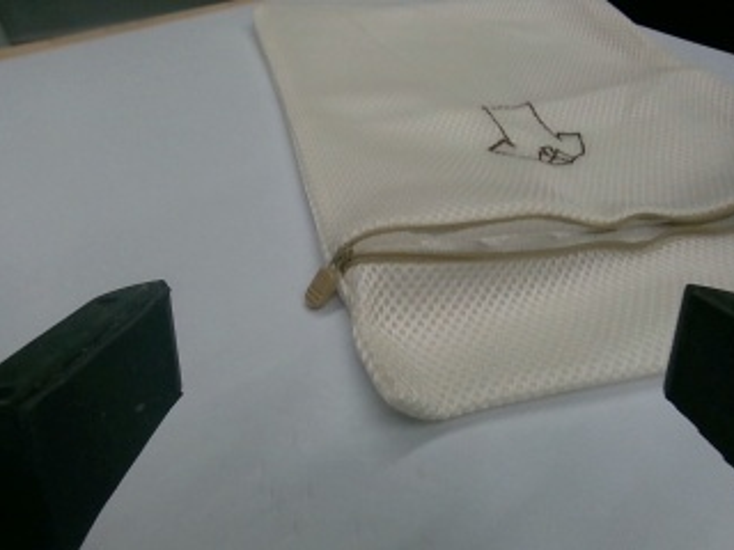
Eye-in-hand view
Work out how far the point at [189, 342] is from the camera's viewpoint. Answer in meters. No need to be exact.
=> 0.19 m
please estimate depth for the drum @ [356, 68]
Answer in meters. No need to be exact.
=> I can't see the drum here.
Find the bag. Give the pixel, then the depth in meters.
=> [574, 138], 0.29 m
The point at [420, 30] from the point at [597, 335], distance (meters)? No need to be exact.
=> 0.29 m
